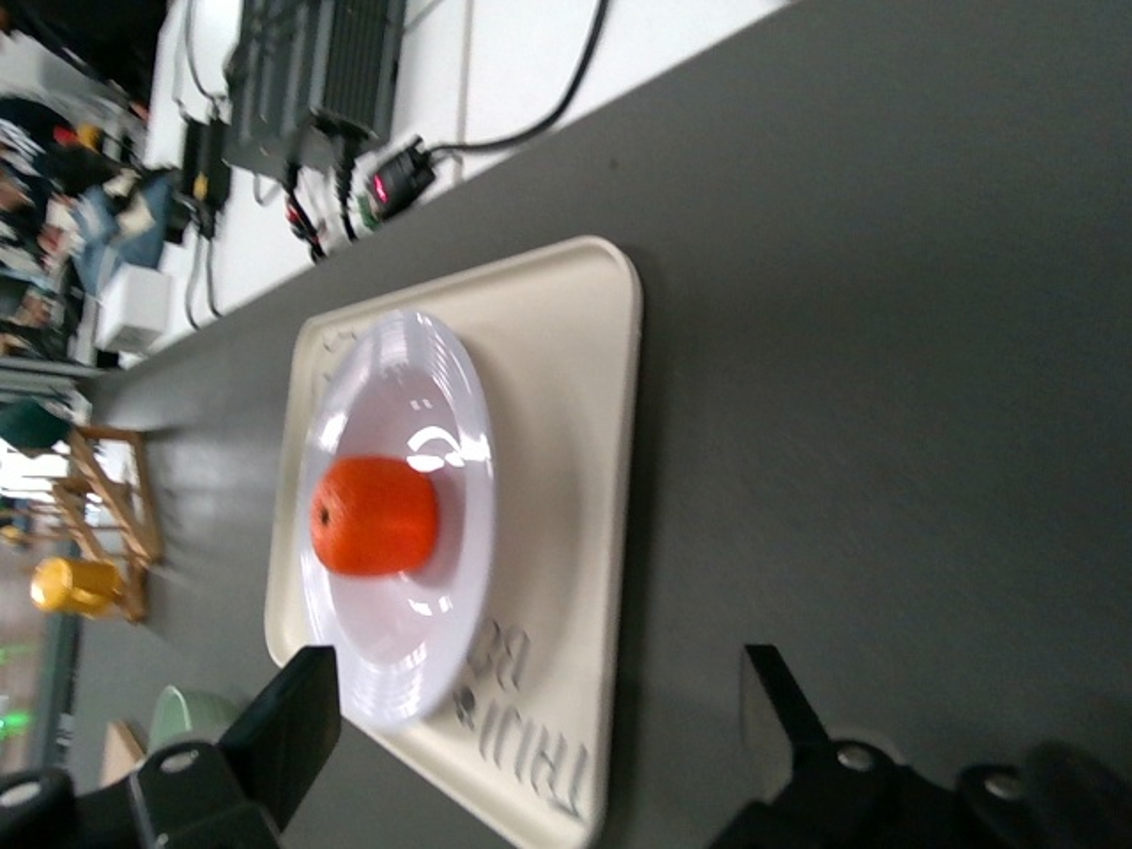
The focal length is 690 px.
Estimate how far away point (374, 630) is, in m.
0.424
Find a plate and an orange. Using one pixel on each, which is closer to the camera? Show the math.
Plate: at (402, 397), depth ≈ 42.7 cm
Orange: at (375, 517), depth ≈ 35.5 cm
Comparison: 35.5 < 42.7
Closer to the camera: orange
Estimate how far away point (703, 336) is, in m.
0.265
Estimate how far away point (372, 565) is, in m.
0.363
